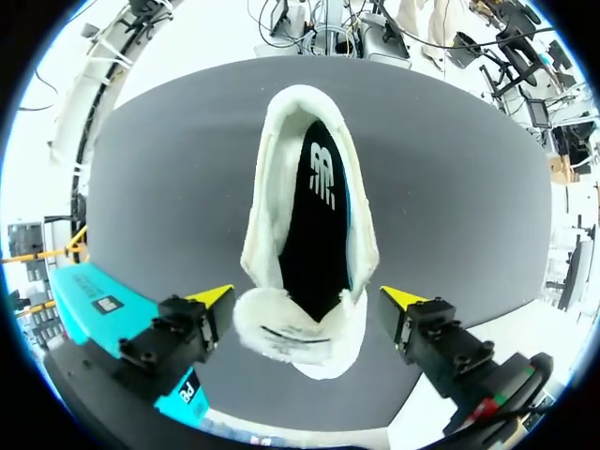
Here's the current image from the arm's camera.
1. which one closer to camera, the point at (397, 63) or the point at (197, 208)?
the point at (197, 208)
2. What's the distance to the point at (150, 216) from the camera position in metres?
0.243 metres
3. Next, the distance between the point at (187, 251) and the point at (197, 208). Give it in metres.
0.063 metres
4. Based on this photo, what's the distance between the point at (150, 216) and the point at (382, 276) in metres?
0.347 metres
